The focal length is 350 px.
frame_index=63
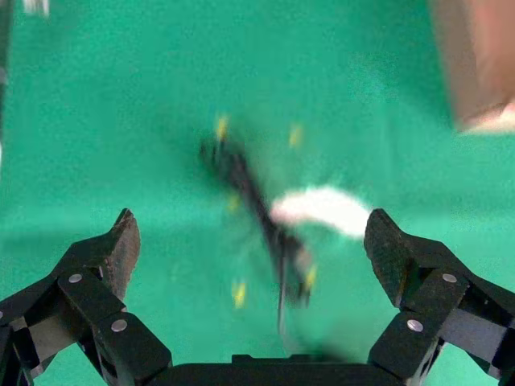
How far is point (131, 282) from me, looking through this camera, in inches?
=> From the lens, point (131, 282) is about 10.9 in away.
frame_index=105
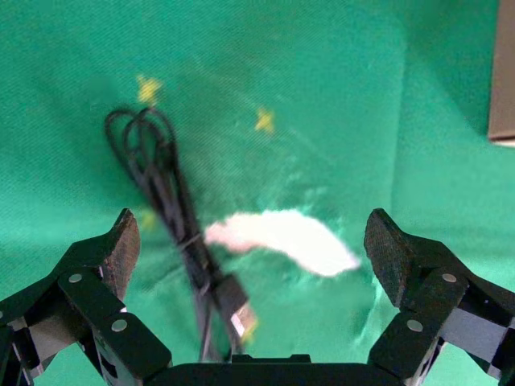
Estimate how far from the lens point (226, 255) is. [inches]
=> The camera depth at point (226, 255) is 8.0 in.
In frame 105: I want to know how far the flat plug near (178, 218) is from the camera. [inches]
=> The flat plug near (178, 218) has a depth from the camera of 7.5 in.
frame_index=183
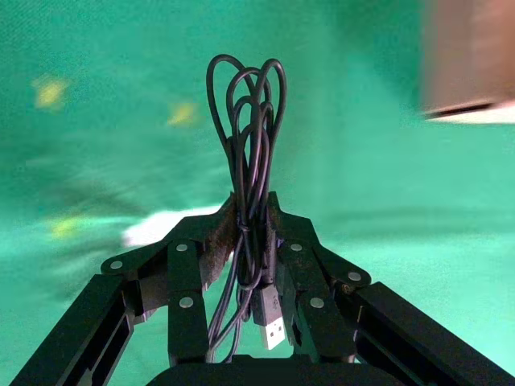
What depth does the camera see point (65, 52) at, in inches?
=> Looking through the camera, point (65, 52) is about 6.9 in away.
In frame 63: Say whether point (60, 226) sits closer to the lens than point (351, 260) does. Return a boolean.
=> True
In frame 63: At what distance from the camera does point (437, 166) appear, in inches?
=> Seen from the camera, point (437, 166) lies at a depth of 14.7 in.
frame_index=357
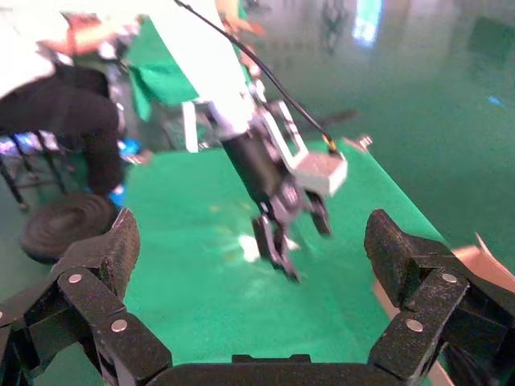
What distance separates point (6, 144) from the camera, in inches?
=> Relative to the camera, point (6, 144) sits at a depth of 77.8 in.
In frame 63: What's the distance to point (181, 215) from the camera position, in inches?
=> The distance between the camera and point (181, 215) comes out to 11.8 in.
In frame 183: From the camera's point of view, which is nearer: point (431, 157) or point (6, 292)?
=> Of point (431, 157) and point (6, 292), the lower depth value goes to point (6, 292).
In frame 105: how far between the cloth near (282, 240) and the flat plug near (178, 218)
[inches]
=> The Euclidean distance from the cloth near (282, 240) to the flat plug near (178, 218) measures 2.5 in.
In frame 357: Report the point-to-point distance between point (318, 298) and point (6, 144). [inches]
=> Between point (318, 298) and point (6, 144), the distance is 86.2 in.
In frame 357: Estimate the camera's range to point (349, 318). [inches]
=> In camera coordinates, point (349, 318) has a depth of 21.0 in.
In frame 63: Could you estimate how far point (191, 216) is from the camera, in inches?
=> The distance between the camera and point (191, 216) comes out to 11.8 in.
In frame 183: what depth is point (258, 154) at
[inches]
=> The range from the camera to point (258, 154) is 5.3 in.
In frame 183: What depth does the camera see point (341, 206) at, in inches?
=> In camera coordinates, point (341, 206) has a depth of 9.6 in.
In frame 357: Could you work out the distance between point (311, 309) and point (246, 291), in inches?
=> Measured point to point, point (311, 309) and point (246, 291) are 4.1 in apart.
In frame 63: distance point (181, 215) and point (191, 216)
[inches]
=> Point (181, 215) and point (191, 216) sit about 0.3 in from each other.
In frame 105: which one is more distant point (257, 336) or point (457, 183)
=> Between point (257, 336) and point (457, 183), the one lying at greater depth is point (457, 183).
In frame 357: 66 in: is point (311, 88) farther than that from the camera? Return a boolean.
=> True
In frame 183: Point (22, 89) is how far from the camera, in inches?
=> The camera sees point (22, 89) at a depth of 6.6 in.
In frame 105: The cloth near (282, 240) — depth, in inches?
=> As far as I can tell, the cloth near (282, 240) is 8.5 in from the camera.
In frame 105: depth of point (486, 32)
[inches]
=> From where the picture was taken, point (486, 32) is about 10.3 in away.
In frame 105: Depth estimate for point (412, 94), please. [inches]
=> From where the picture was taken, point (412, 94) is about 9.5 in away.
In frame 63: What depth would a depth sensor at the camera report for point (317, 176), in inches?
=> The distance from the camera to point (317, 176) is 13.3 in.
